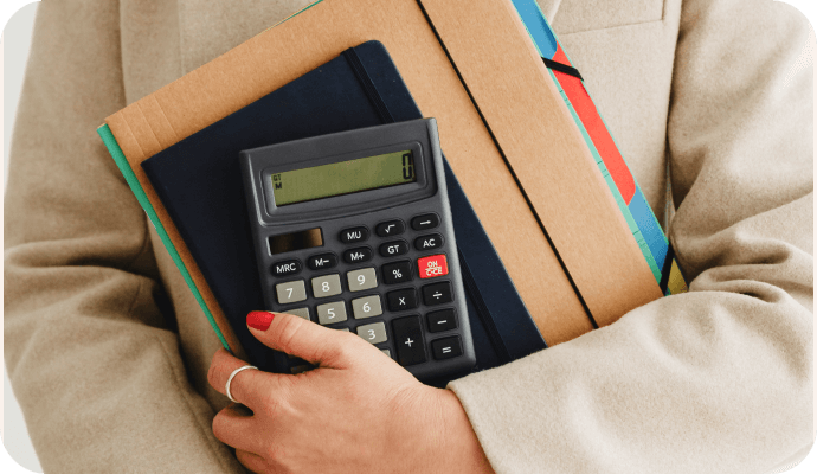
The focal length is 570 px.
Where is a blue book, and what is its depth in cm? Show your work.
Pixel: (302, 116)
Edges: (181, 141), (544, 344)
Span in the image = sqrt((544 - 181)^2 + (344 - 141)^2) = 416 px
Real span: about 22.4 cm
Distance from the camera = focal length * real span / span in the image = 570 * 22.4 / 416 = 30.7 cm
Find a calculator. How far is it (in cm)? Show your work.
Pixel: (364, 242)
Edges: (290, 142), (458, 372)
Span in the image = sqrt((458 - 290)^2 + (372 - 142)^2) = 285 px
Real span: about 15.3 cm
Distance from the camera = focal length * real span / span in the image = 570 * 15.3 / 285 = 30.6 cm
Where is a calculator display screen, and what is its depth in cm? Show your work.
Pixel: (343, 178)
Edges: (272, 191), (413, 165)
Span in the image = sqrt((413 - 272)^2 + (191 - 165)^2) = 143 px
Real span: about 7.6 cm
Distance from the camera = focal length * real span / span in the image = 570 * 7.6 / 143 = 30.3 cm
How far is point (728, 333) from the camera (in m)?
0.303
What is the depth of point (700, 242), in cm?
34.5
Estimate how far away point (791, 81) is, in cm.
35.6
